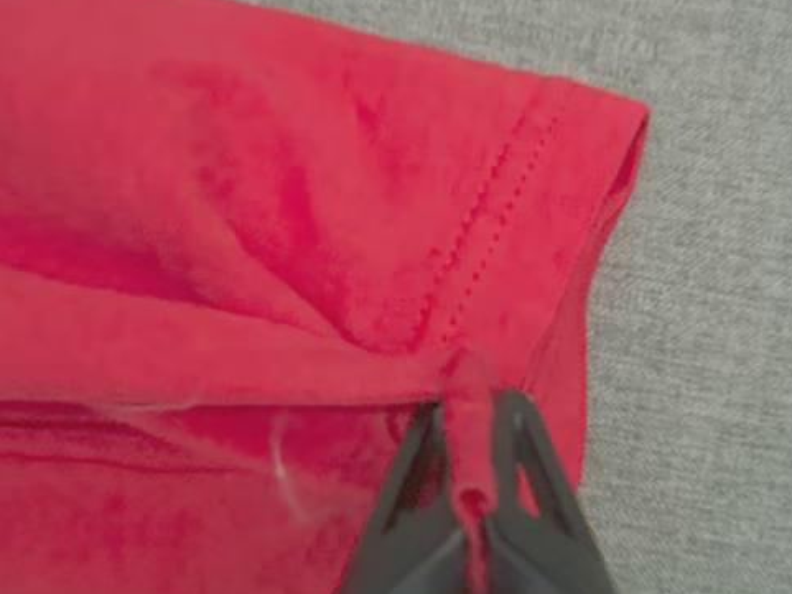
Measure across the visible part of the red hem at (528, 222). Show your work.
Real span ~ 2.1 cm
Opposite edges: (477, 197), (596, 255)
Span in the image = sqrt((596 - 477)**2 + (255 - 197)**2) = 132 px
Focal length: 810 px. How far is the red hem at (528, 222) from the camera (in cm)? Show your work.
Distance = focal length * real span / span in the image = 810 * 2.1 / 132 = 12.9 cm
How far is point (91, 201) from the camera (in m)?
0.130
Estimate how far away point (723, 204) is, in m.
0.136
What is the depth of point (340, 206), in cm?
12.9
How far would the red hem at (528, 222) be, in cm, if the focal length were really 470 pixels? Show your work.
Distance = focal length * real span / span in the image = 470 * 2.1 / 132 = 7.5 cm
